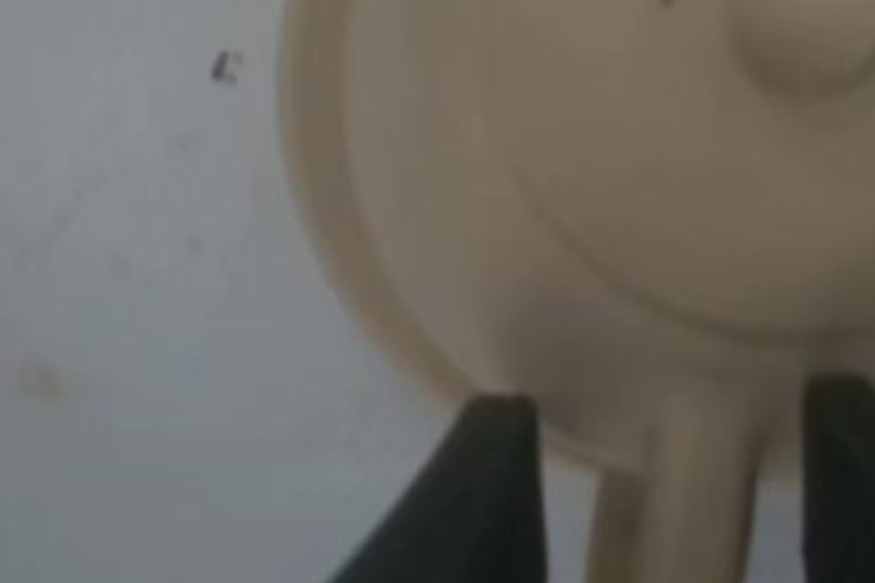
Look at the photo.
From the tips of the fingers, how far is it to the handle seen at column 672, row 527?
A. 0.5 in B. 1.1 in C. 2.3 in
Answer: A
